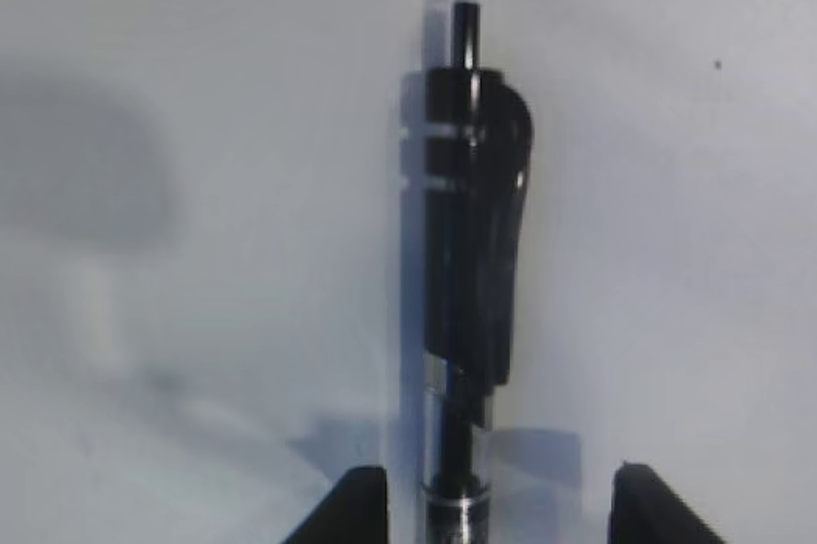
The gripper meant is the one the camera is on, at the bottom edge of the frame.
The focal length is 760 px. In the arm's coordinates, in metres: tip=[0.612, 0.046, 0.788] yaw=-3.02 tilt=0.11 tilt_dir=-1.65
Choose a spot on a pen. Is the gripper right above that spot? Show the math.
Pen: at (479, 141)
Where the gripper would land: (499, 505)
Offset right in the image ~ -0.004 m
Offset up in the image ~ 0.058 m
Image right, in the arm's axes = (cos(yaw), sin(yaw)) = (cos(-3.02), sin(-3.02)) = (-0.993, -0.121)
Image up, in the arm's axes = (-sin(yaw), cos(yaw)) = (0.121, -0.993)
Move = offset right * image right + offset up * image up = -0.004 * (-0.993, -0.121) + 0.058 * (0.121, -0.993) = (0.011, -0.057) m
New position = tip + move = (0.612, 0.046) + (0.011, -0.057) = (0.623, -0.011) m
Length of the move = sqrt(0.011**2 + (-0.057)**2) = 0.058 m
Lined up (within 0.02 m)? 0.058 >= 0.02, so no
